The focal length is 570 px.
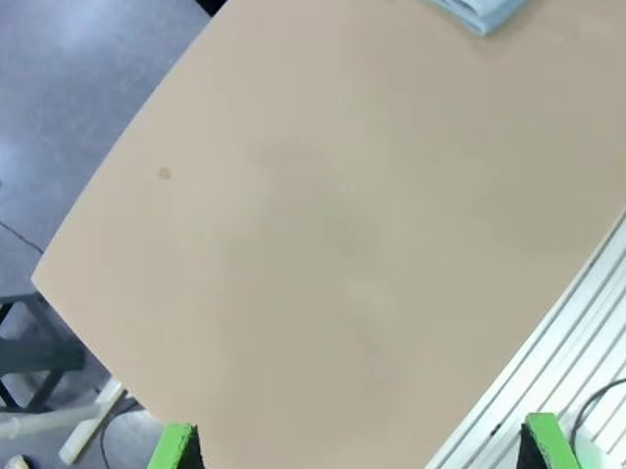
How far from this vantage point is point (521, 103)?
2.105ft

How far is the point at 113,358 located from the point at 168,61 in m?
1.379

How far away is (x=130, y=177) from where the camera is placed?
2.533ft

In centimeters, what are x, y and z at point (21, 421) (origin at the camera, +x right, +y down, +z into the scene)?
(-79.6, 48.3, 133.7)

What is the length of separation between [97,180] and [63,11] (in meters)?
1.688

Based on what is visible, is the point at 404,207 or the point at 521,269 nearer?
the point at 521,269

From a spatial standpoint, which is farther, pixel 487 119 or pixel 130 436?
pixel 130 436

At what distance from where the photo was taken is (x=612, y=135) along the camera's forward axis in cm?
60.6

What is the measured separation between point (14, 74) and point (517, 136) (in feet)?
7.042

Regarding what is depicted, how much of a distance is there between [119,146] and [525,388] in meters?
0.664

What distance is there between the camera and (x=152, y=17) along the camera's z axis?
1917 millimetres

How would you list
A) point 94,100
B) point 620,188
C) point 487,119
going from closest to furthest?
1. point 620,188
2. point 487,119
3. point 94,100

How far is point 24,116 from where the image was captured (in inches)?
79.63

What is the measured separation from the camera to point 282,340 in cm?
67.4

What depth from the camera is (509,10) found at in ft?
2.168

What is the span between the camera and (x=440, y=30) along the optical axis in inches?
26.97

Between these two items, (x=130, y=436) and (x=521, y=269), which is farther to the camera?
(x=130, y=436)

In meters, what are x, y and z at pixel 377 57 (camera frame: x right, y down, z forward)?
(0.080, -0.228, 0.701)

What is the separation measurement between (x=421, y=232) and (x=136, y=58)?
5.224 feet

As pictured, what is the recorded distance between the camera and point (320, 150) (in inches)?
27.56

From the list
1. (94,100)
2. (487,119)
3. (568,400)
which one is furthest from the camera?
(94,100)

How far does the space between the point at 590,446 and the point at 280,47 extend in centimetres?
68.6

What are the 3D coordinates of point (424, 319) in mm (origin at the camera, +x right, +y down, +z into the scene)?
(127, 96, 632)
